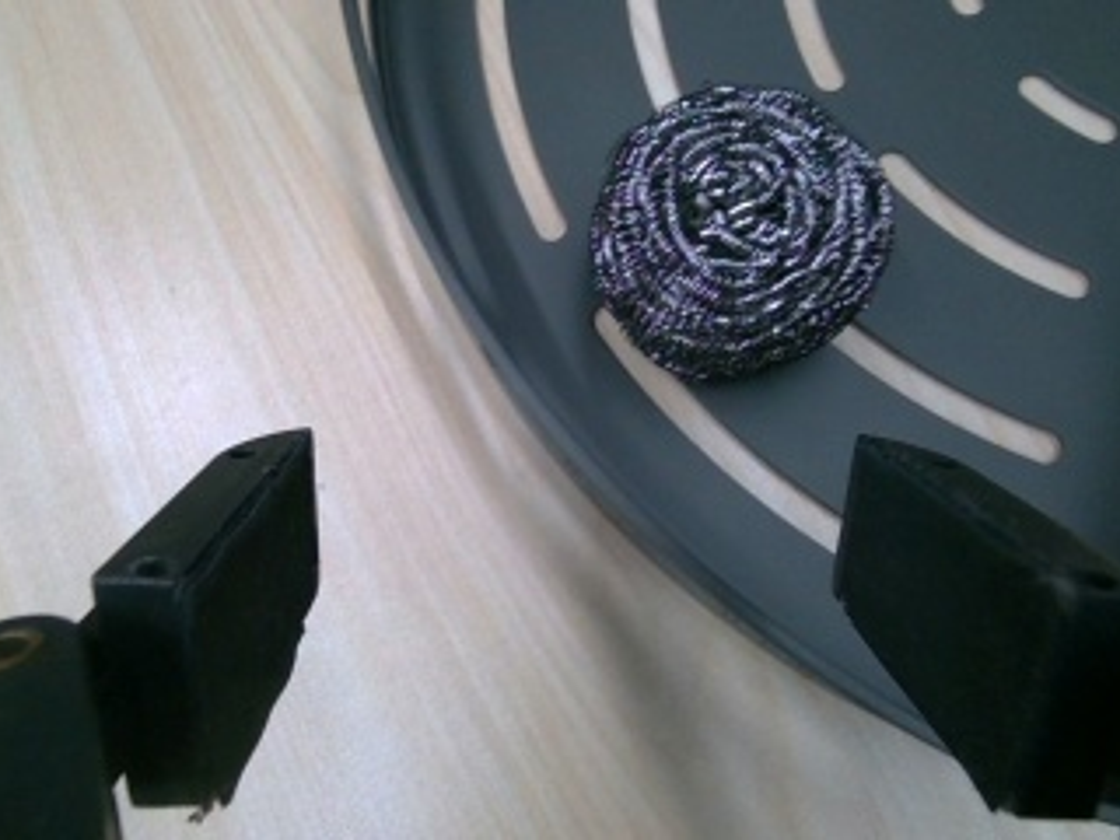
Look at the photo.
To get to the rack at (1027, 229) in this view, which way must the scourer slide, left or right? Format: JSON Answer: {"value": "right"}
is the scourer less than 10 centimetres across
Format: JSON Answer: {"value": true}
